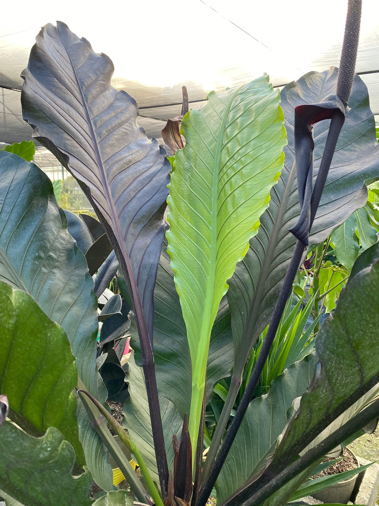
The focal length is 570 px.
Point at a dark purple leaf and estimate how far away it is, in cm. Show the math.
Pixel: (106, 170)
Opposite edges: (56, 25), (166, 493)
Apparent span = sqrt((166 - 56)^2 + (493 - 25)^2) = 481 px
Actual span: about 82.0 cm
Depth = focal length * actual span / apparent span = 570 * 82.0 / 481 = 97.2 cm
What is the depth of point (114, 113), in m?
1.006
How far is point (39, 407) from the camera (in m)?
0.695
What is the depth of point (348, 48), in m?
0.692
